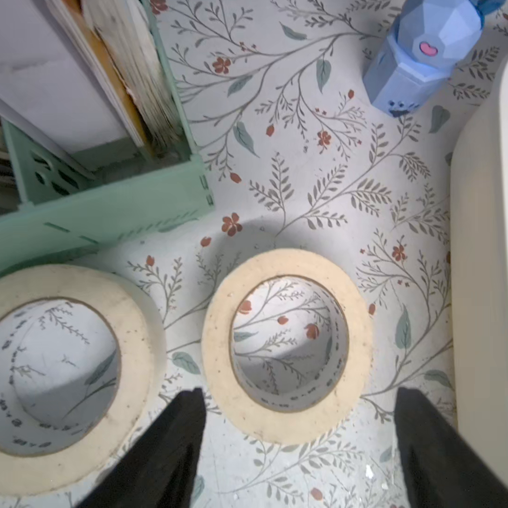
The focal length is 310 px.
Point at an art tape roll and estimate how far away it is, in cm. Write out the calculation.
Pixel: (288, 408)
Edge pixels: (203, 333), (371, 359)
Span in the image = √((371 − 203)² + (359 − 333)²) = 170 px
Real span ≈ 11.1 cm
Distance from the camera = focal length × real span / span in the image = 310 × 11.1 / 170 = 20.2 cm
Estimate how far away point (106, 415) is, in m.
0.18
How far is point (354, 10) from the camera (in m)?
0.30
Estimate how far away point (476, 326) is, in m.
0.21
